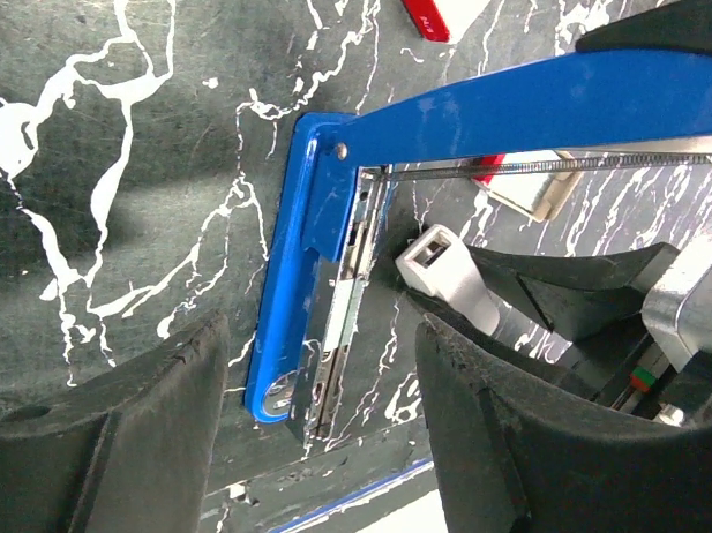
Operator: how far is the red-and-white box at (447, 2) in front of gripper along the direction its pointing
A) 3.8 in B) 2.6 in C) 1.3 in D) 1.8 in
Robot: A
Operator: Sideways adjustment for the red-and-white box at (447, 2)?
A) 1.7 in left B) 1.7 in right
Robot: B
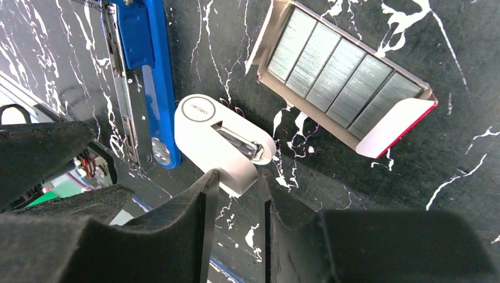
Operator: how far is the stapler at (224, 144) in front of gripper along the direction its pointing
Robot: 0.5 in
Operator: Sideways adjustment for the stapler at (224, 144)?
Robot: 0.3 in left
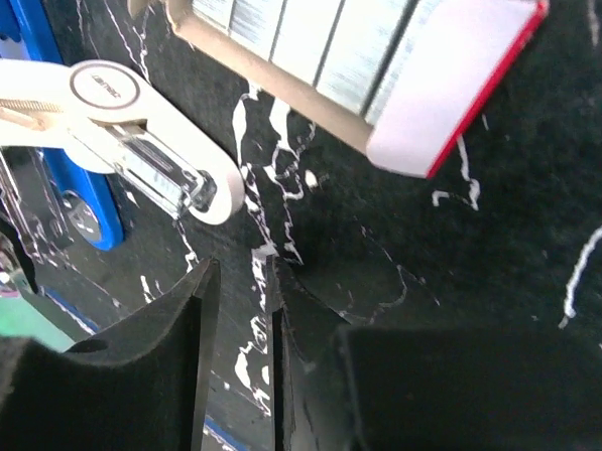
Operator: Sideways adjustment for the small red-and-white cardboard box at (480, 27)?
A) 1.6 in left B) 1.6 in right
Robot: B
